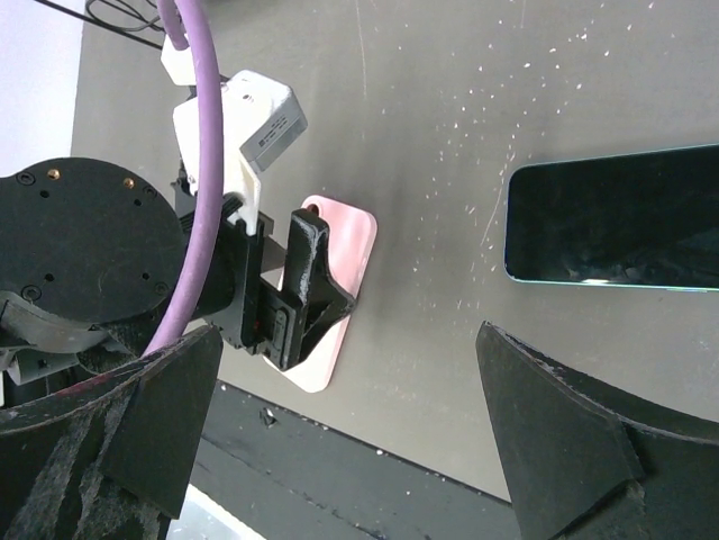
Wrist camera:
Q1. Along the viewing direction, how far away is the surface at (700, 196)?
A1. 213 mm

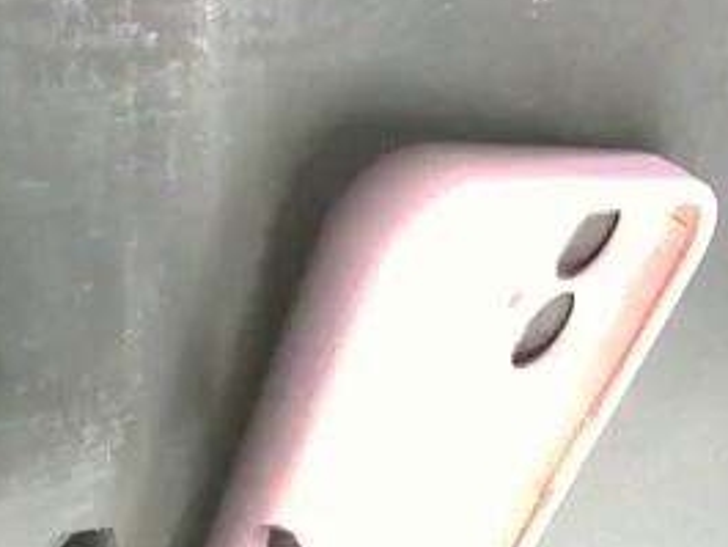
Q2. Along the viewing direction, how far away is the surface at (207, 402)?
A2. 163 mm

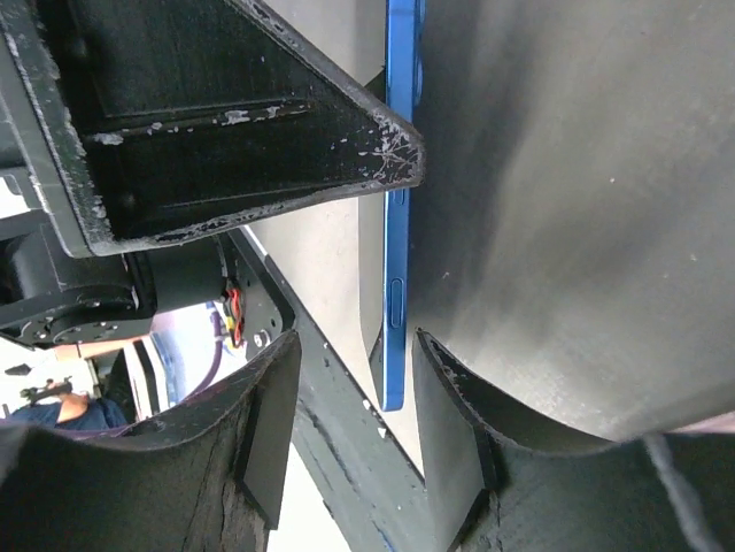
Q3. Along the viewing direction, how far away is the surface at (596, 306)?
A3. 132 mm

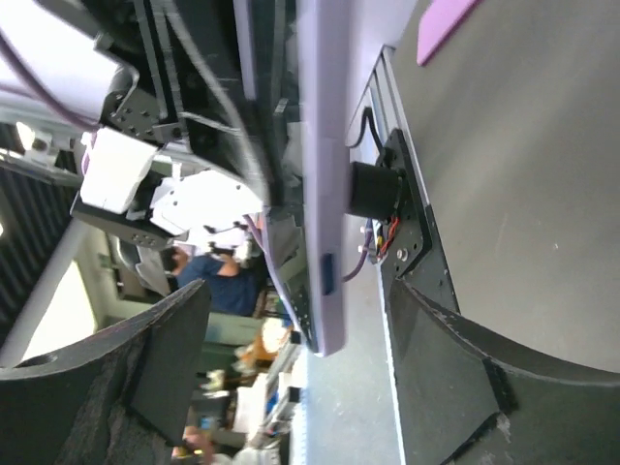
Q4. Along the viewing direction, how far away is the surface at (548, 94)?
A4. 254 mm

